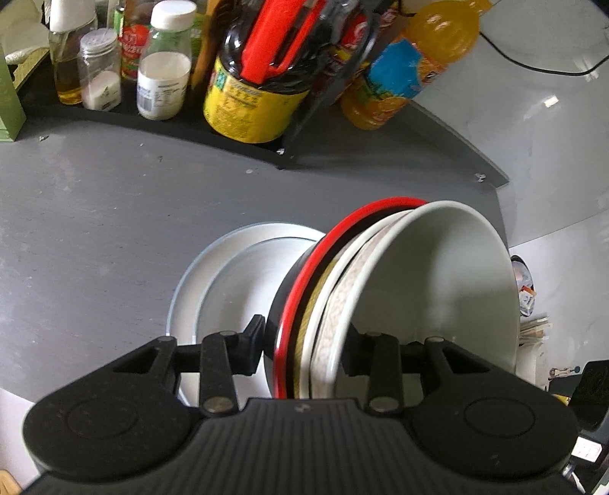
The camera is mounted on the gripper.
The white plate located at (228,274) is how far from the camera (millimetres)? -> It's about 249 millimetres away.
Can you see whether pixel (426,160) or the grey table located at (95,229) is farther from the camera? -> The more distant is pixel (426,160).
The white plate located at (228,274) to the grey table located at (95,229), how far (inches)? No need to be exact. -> approx 6 inches
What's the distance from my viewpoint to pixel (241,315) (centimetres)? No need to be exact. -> Around 25 centimetres.
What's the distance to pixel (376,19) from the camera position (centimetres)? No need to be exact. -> Approximately 16 centimetres.
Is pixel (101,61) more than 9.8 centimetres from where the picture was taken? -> yes
